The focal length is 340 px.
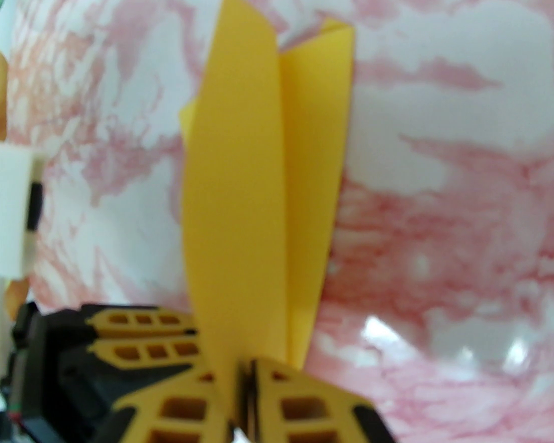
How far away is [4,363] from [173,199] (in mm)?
109

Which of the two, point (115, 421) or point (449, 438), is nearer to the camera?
point (115, 421)

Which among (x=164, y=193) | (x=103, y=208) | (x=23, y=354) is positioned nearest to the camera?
(x=23, y=354)

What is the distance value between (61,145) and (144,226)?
0.451ft

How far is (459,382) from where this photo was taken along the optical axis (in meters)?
0.090

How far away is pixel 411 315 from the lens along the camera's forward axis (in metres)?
0.098

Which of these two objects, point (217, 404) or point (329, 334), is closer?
point (217, 404)

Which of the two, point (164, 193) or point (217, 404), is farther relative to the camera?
point (164, 193)

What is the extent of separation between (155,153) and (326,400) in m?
0.134

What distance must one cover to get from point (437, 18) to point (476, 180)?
1.83 inches

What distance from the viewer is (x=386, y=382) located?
10.7 centimetres

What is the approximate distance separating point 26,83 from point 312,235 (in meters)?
0.391

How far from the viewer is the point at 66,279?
0.289 metres

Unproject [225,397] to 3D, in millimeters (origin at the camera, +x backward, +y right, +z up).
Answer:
(-70, -11, -41)

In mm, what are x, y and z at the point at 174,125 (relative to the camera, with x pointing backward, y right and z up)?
(-142, -45, 43)

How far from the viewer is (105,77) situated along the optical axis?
171 millimetres

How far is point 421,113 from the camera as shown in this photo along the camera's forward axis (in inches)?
3.29

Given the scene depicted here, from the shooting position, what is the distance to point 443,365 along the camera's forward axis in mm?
93

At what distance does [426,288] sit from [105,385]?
10.5 cm

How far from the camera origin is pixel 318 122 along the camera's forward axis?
0.102 m

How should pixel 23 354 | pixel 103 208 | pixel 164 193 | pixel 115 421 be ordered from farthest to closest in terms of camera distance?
pixel 103 208, pixel 164 193, pixel 23 354, pixel 115 421

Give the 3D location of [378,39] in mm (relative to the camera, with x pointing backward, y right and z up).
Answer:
(-84, 31, 53)

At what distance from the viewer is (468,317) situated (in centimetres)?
8.6
